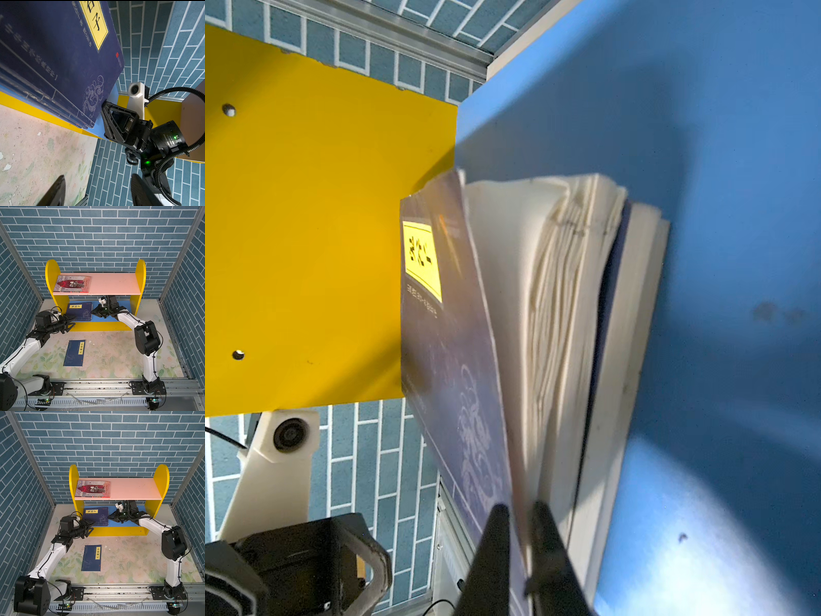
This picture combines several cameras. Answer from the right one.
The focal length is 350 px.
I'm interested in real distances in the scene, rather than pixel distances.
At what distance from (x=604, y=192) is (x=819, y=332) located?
51 mm

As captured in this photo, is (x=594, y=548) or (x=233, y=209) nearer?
(x=594, y=548)

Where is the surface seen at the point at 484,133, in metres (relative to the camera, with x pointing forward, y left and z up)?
(0.209, 0.017, 0.096)

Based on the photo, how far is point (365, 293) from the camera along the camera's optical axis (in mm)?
238

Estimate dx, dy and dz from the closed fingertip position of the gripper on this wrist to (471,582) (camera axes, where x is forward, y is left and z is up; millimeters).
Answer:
(-27, 7, 5)

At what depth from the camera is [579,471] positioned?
9.7cm

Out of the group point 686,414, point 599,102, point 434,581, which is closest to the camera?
point 686,414

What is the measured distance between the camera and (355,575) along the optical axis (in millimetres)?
199

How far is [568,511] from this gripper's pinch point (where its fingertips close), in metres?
0.017

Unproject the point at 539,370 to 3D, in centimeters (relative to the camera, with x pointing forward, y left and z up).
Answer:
(8.6, -0.7, -1.5)

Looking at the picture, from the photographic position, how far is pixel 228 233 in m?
0.198

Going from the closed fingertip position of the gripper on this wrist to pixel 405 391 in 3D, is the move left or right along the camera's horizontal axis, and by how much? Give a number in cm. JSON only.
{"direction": "left", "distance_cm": 7.9}

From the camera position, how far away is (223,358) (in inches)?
8.12

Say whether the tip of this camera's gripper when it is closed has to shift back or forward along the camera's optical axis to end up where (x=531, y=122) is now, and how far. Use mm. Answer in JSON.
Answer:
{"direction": "forward", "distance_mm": 70}

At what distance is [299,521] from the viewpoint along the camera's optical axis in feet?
0.719

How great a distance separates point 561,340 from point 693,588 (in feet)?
0.232

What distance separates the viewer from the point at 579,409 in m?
0.092

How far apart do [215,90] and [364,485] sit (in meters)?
0.632

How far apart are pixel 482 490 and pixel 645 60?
0.443 ft

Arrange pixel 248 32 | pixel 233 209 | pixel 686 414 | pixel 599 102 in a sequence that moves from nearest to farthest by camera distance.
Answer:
pixel 686 414 → pixel 599 102 → pixel 233 209 → pixel 248 32

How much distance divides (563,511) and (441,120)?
23.6 centimetres

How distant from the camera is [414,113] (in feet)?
0.766

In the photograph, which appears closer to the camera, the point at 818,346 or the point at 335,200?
the point at 818,346

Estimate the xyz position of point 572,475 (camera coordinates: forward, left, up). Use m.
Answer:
(0.095, -0.016, -0.044)

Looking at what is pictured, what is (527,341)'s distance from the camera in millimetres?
85

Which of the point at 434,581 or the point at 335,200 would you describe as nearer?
the point at 335,200

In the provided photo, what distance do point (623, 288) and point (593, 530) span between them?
73mm
